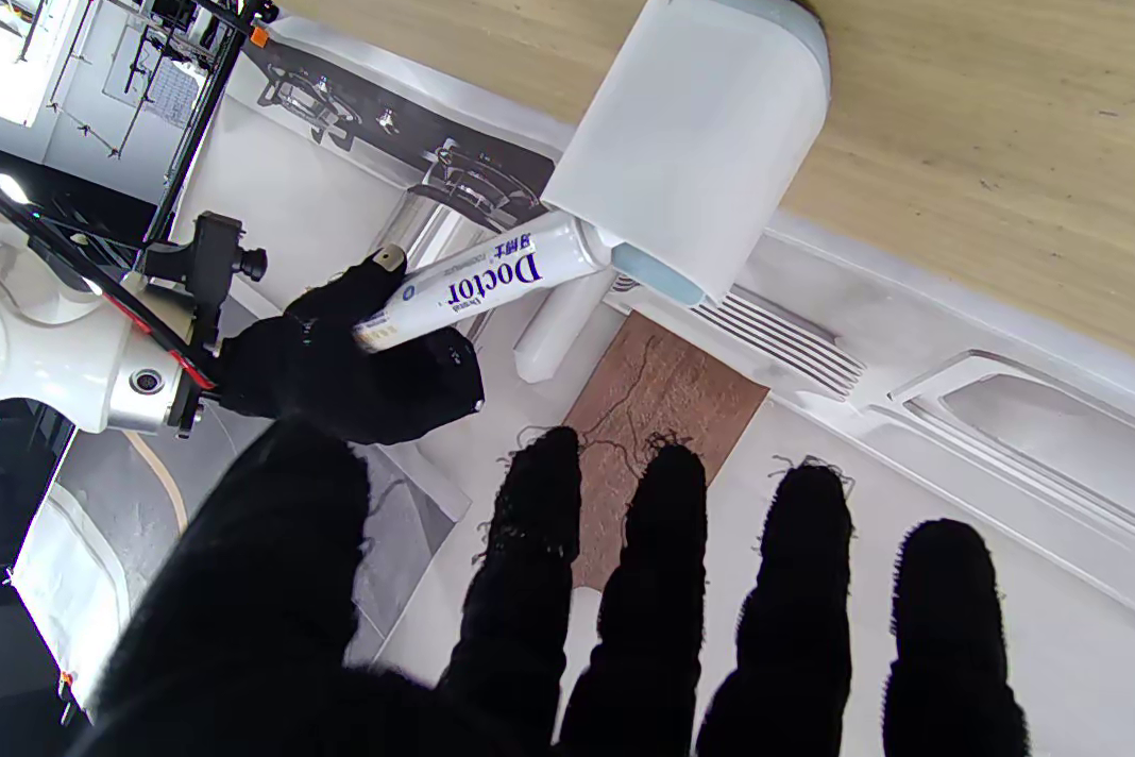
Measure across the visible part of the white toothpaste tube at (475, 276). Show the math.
Actual size ≈ 3.2 cm
Endpoints: (466, 250), (488, 310)
Size in pixels = sqrt((488 - 466)^2 + (310 - 250)^2) = 64 px
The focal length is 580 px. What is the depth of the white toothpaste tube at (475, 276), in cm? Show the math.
Distance from the camera = focal length * actual size / size in pixels = 580 * 3.2 / 64 = 29.0 cm
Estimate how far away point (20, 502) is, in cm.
324.3
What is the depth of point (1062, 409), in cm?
42.8
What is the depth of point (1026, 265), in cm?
34.8
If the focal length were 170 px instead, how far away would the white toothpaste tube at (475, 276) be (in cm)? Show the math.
Distance from the camera = focal length * actual size / size in pixels = 170 * 3.2 / 64 = 8.5 cm
